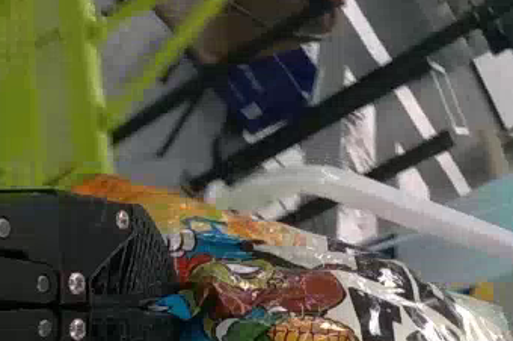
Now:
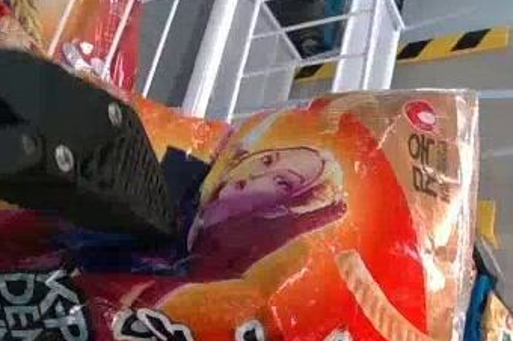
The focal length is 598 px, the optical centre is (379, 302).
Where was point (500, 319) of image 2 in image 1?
out of view
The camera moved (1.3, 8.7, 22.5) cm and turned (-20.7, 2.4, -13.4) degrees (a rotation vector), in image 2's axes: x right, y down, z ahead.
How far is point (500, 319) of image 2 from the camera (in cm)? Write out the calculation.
Match in image 1: out of view, so can't triangulate
Depth by eye ~ 132.5 cm
